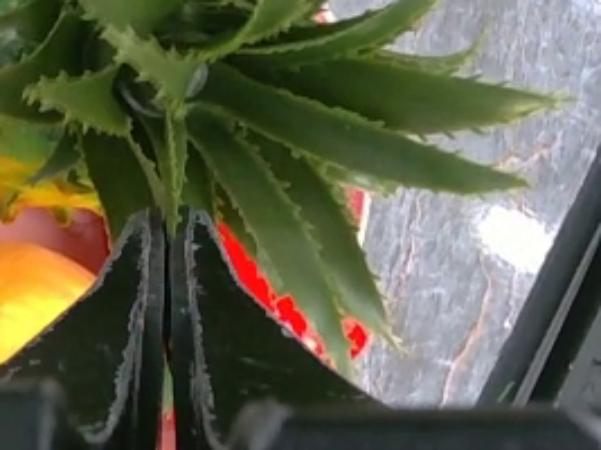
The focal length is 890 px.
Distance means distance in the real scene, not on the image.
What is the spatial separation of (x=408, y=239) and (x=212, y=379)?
0.288m

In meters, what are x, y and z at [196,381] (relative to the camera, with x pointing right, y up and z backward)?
(-0.010, -0.014, -0.081)

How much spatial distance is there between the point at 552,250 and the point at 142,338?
33.1 centimetres

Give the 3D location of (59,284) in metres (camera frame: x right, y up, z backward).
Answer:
(-0.066, -0.016, -0.238)

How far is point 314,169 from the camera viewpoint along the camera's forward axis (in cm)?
15.3

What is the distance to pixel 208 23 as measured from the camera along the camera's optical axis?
0.469 ft

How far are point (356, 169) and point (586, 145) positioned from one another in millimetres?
278

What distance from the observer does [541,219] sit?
39.2 centimetres

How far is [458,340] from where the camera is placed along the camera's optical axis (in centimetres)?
38.2

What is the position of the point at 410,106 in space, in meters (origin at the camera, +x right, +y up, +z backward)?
(0.018, 0.020, -0.148)

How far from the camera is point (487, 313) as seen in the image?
1.269ft

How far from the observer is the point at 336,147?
0.144 metres

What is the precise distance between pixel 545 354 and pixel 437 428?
1.318 ft

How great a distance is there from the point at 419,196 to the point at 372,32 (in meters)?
0.217

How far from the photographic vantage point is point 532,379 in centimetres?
41.9

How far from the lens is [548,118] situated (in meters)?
0.386

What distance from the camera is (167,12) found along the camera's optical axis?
0.463 ft
